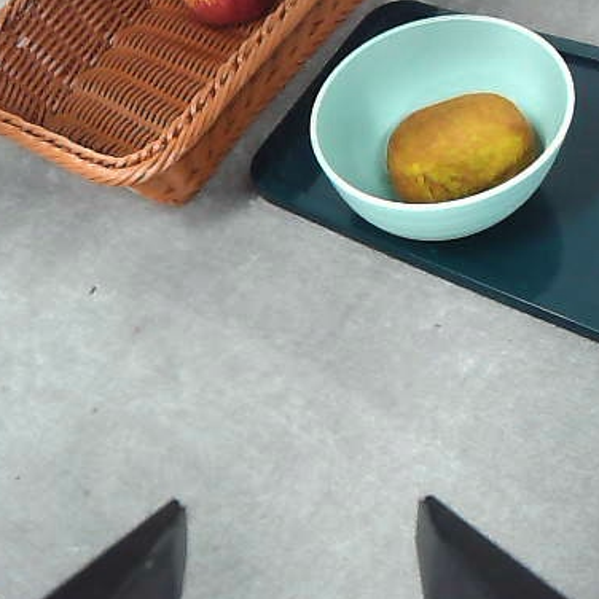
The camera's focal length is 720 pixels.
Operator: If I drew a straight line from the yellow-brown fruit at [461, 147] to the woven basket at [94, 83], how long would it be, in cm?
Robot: 27.5 cm
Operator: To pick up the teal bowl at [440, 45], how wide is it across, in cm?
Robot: 12.1 cm
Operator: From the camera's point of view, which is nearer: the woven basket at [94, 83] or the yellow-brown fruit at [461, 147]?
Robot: the yellow-brown fruit
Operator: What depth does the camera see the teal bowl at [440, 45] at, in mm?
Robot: 370 mm
